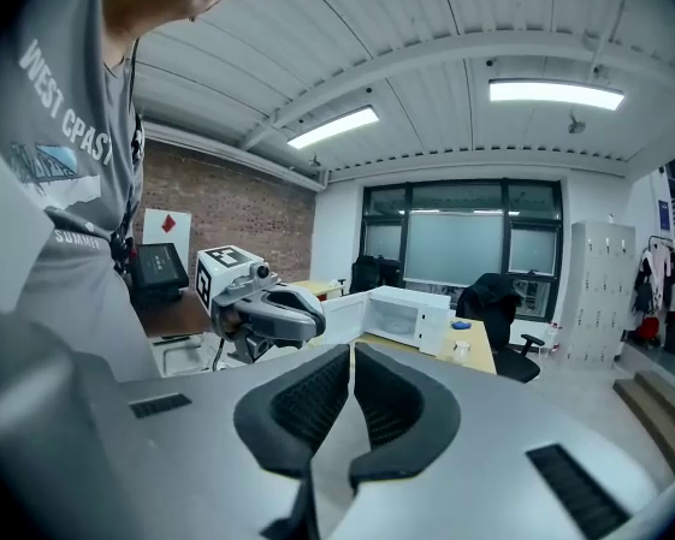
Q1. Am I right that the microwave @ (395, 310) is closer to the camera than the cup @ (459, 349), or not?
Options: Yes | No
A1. No

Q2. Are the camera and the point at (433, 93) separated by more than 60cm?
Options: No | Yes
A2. Yes

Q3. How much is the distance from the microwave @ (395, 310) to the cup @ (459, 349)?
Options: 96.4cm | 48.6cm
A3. 48.6cm

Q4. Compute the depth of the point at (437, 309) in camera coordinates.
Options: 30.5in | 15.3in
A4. 30.5in

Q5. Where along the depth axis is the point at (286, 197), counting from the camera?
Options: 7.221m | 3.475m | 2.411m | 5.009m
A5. 3.475m

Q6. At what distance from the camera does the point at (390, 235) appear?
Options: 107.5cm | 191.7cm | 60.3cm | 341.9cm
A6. 341.9cm

